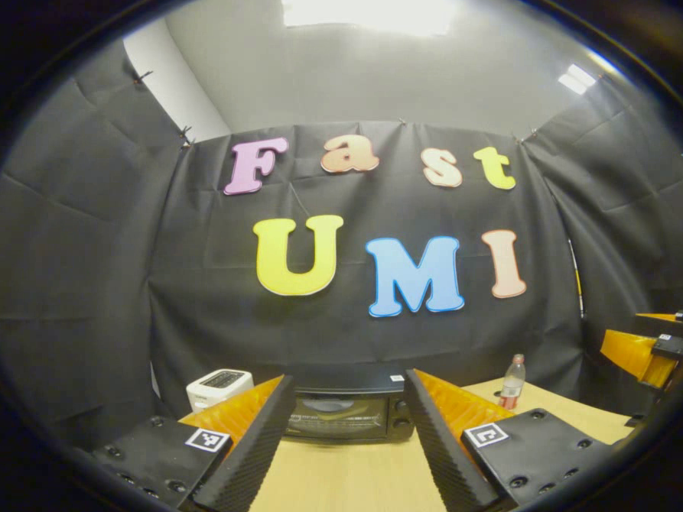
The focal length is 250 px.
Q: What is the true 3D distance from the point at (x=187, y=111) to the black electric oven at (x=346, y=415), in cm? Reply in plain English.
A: It's about 293.0 centimeters.
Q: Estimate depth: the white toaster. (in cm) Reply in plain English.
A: Somewhere near 51.5 centimeters.
